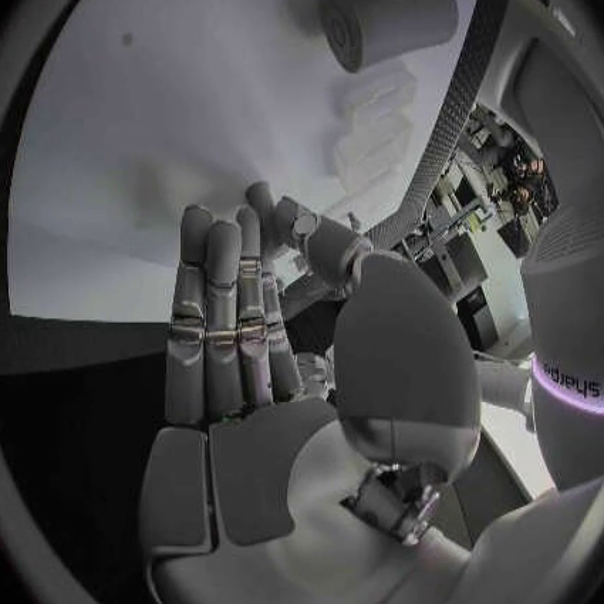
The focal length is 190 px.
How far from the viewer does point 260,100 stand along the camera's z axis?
2.89 inches

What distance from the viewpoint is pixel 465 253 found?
94.1 cm

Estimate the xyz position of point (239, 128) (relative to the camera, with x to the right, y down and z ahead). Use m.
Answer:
(-0.034, -0.073, 0.082)

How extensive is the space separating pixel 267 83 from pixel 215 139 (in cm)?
3.6

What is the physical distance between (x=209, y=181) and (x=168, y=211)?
0.031 m

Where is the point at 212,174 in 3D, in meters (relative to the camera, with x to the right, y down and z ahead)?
(-0.054, -0.060, 0.097)

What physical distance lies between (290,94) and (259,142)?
2.9 cm

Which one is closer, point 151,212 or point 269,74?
point 269,74

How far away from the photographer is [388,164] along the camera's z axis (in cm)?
17.1

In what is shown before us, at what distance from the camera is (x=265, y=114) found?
82 millimetres

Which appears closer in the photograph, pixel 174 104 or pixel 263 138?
pixel 174 104

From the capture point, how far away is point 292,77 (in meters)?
0.069

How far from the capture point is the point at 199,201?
0.108 metres

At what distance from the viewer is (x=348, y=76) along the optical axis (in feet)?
0.252

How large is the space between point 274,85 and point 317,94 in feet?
0.090

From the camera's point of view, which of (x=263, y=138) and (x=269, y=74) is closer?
(x=269, y=74)

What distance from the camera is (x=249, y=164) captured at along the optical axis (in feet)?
0.345
